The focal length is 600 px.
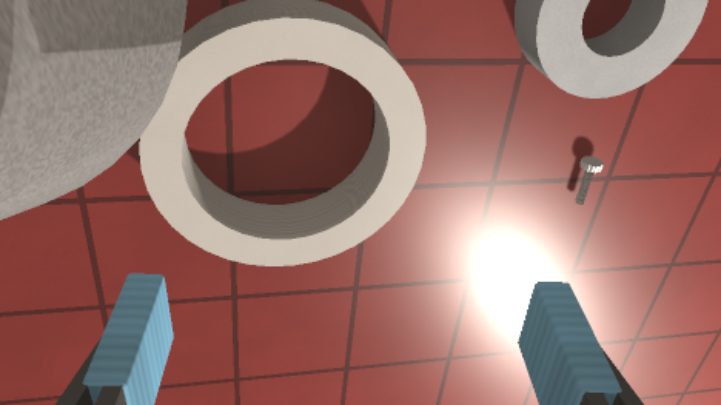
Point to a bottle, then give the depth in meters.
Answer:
(0,54), 0.045 meters

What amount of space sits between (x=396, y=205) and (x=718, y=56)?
0.15 metres

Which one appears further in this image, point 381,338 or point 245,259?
point 381,338

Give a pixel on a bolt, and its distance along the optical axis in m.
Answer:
(587, 176), 0.275 m

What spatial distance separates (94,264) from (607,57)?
0.23 metres

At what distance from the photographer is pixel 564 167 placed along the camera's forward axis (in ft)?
0.91

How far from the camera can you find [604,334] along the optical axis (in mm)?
358

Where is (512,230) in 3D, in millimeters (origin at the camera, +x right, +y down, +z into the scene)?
(74, 13, 294)

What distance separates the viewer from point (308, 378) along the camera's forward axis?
326mm

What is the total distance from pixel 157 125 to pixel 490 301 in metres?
0.20

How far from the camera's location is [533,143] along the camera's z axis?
266 mm

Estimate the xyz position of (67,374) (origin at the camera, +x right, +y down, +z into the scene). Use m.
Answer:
(-0.142, 0.084, 0.288)

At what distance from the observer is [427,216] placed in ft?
0.91

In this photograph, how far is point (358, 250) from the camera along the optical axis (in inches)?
11.06

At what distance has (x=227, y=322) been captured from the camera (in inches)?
11.43

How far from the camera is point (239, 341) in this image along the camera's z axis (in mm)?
299

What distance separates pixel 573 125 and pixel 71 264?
0.23 m
